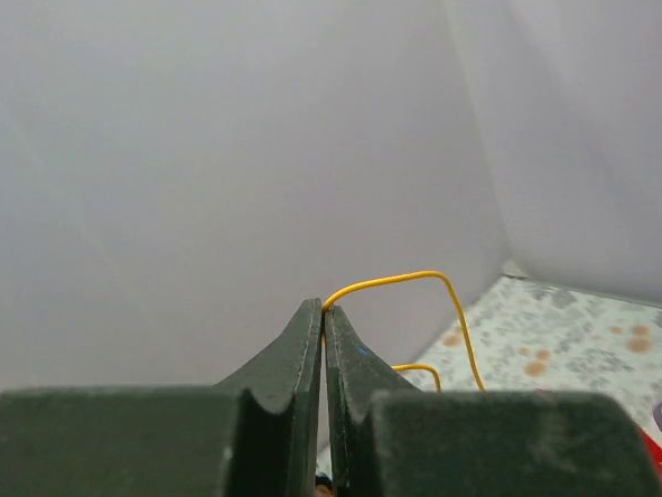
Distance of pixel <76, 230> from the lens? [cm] 58.7 cm
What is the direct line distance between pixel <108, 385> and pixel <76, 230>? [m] 0.231 m
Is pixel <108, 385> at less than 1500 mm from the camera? Yes
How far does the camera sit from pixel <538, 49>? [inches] 32.6 in
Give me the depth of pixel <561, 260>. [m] 1.034 m
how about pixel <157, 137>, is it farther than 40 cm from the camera Yes
